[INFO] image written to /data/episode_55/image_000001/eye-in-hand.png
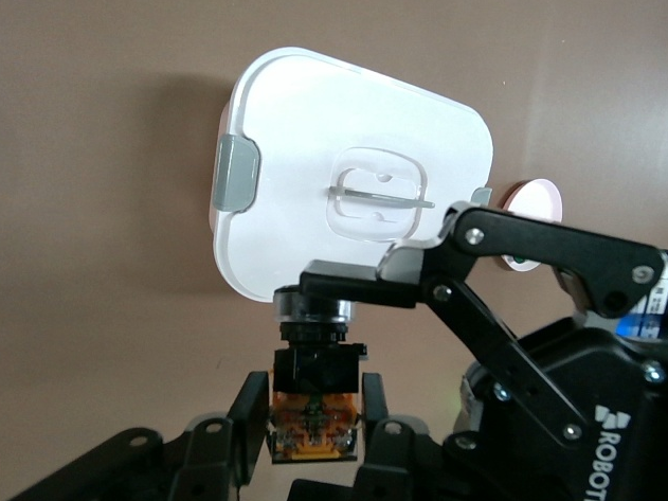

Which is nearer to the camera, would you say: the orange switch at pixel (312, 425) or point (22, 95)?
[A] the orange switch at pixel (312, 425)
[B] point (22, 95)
A
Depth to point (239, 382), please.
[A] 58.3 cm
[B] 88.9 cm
A
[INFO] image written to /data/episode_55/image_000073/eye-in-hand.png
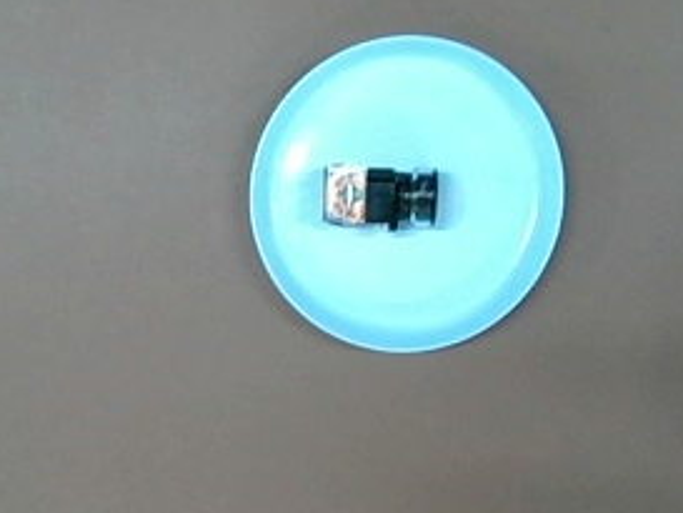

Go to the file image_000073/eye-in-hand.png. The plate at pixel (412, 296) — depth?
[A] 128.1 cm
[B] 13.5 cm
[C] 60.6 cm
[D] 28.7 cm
C
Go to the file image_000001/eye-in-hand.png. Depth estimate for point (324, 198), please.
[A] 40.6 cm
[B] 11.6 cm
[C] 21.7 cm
A
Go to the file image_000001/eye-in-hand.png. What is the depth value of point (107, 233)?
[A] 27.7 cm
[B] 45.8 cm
B
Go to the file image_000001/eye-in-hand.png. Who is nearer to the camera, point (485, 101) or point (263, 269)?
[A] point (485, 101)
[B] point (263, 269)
B
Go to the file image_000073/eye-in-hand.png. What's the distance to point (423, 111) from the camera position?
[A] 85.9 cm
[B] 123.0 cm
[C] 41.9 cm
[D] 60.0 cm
D
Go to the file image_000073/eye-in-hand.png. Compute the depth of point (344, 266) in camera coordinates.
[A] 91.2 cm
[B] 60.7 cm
B
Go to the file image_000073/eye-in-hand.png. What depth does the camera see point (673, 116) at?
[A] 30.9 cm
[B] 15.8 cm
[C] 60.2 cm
C
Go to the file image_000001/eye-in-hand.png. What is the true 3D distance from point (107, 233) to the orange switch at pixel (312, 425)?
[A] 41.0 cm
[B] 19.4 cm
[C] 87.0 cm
A
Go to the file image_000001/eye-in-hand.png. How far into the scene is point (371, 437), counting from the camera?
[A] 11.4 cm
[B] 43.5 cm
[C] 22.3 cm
A
